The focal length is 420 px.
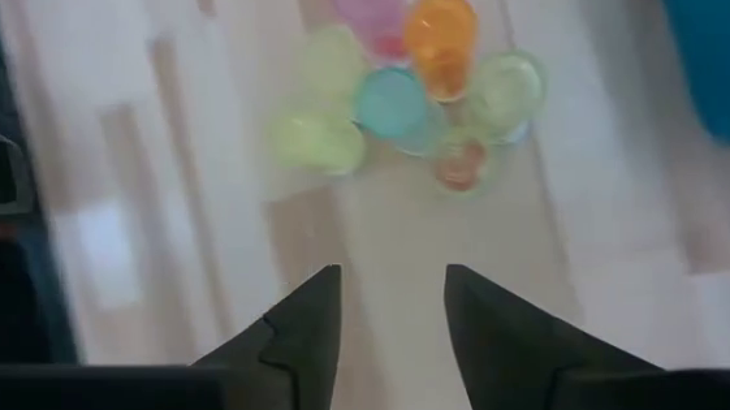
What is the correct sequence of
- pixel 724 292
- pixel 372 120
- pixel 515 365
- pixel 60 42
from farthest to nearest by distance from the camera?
pixel 60 42 → pixel 724 292 → pixel 372 120 → pixel 515 365

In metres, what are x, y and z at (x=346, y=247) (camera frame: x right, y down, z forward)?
(-0.009, 0.021, 0.204)

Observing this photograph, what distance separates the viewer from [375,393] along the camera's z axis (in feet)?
0.67

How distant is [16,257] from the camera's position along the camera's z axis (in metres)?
0.25

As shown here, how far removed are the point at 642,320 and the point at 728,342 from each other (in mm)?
31

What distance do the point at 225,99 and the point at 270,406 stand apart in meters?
0.19

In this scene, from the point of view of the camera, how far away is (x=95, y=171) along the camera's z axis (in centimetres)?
23.4

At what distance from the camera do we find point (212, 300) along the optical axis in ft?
0.73

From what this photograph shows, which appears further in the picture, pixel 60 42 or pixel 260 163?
pixel 60 42

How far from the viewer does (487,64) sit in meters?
0.13

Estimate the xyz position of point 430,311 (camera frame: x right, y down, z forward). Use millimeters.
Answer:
(30, 50, 197)

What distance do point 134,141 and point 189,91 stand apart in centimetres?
4.3

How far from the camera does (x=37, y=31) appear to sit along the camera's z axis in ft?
0.78

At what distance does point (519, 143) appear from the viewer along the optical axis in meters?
0.18

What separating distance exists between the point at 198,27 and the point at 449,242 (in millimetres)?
166

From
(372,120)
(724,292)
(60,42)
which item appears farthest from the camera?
(60,42)

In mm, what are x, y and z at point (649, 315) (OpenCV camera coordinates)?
(118, 46, 177)

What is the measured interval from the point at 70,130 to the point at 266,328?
23.4cm

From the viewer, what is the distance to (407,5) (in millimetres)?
191

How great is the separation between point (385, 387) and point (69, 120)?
8.94 inches

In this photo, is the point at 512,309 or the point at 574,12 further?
the point at 574,12

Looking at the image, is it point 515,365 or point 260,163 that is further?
point 260,163

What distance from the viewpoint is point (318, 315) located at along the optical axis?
2.99 inches
